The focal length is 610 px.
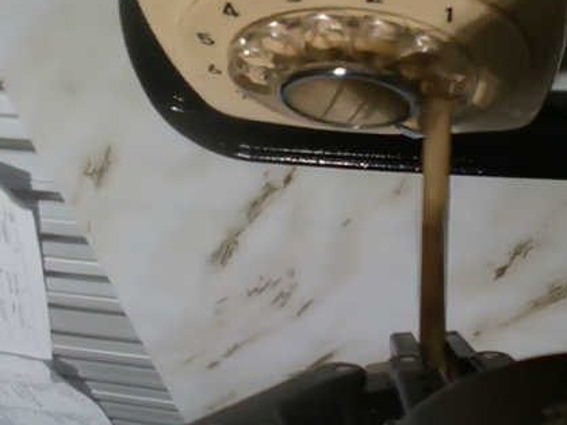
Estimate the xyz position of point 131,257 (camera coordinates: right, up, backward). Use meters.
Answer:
(-0.107, -0.032, -0.443)

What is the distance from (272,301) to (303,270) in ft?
0.164

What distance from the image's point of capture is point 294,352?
1.638 ft

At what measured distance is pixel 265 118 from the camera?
25.0 cm

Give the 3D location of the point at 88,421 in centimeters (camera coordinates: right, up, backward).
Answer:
(-22.0, -23.7, -71.6)

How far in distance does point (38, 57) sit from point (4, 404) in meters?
0.532

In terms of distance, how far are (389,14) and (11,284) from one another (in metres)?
0.442

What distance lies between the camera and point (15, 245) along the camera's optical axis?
17.99 inches

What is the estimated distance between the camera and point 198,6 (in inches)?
6.65

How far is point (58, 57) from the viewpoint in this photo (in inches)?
12.47

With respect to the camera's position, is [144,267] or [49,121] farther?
[144,267]

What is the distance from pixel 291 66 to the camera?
0.595ft

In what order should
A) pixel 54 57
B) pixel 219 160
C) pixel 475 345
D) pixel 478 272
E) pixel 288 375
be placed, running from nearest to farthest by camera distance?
pixel 54 57 → pixel 219 160 → pixel 478 272 → pixel 475 345 → pixel 288 375

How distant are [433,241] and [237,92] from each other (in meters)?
0.091

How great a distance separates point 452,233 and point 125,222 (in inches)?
8.35

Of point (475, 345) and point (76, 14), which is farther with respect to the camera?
point (475, 345)

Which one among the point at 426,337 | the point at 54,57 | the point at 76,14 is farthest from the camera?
the point at 54,57

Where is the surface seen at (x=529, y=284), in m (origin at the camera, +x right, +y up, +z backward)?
(0.154, -0.045, -0.374)

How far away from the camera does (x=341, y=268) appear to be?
402mm

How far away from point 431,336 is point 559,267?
234 millimetres

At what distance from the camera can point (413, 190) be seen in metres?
0.334

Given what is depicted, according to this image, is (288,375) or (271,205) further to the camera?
(288,375)

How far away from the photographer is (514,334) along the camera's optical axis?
0.418m
